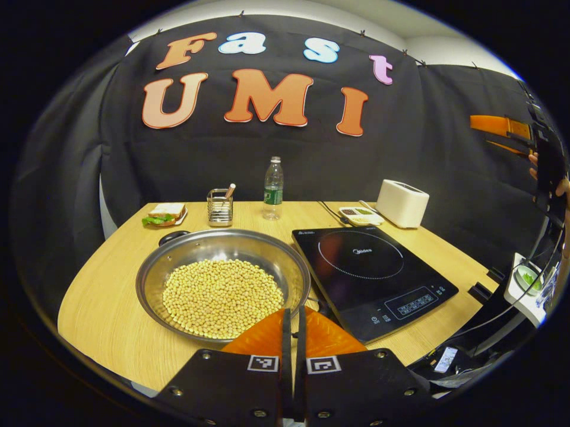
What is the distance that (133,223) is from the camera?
497 mm

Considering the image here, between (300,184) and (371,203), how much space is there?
383mm

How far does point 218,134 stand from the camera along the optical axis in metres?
0.73

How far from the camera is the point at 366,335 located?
18.8 centimetres

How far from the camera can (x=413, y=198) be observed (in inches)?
22.00

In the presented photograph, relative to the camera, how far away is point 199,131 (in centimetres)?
70.0

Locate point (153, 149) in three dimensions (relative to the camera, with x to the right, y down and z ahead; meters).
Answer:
(-0.612, -0.341, 0.678)

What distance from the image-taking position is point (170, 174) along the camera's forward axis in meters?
0.77

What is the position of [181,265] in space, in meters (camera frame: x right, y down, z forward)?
(-0.200, 0.112, 0.314)

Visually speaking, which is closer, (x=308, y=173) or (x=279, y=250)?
(x=279, y=250)

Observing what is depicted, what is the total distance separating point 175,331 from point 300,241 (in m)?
0.33

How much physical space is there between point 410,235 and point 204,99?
3.391 ft

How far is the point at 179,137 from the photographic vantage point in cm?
68.8

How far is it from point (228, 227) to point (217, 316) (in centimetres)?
37.4

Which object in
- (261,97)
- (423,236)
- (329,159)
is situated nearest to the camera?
(423,236)

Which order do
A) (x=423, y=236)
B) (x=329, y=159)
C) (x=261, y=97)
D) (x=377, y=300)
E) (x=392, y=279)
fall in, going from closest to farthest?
1. (x=377, y=300)
2. (x=392, y=279)
3. (x=423, y=236)
4. (x=261, y=97)
5. (x=329, y=159)

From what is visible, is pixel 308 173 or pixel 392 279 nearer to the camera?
pixel 392 279

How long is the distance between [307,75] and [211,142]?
1.854ft

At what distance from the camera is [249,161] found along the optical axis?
0.82 meters

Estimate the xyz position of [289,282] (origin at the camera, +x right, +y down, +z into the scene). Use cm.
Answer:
(0.7, 13.3, 30.2)

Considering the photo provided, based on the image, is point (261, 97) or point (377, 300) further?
point (261, 97)

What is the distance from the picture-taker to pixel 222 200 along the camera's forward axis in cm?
54.8

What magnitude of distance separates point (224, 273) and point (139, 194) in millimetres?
818
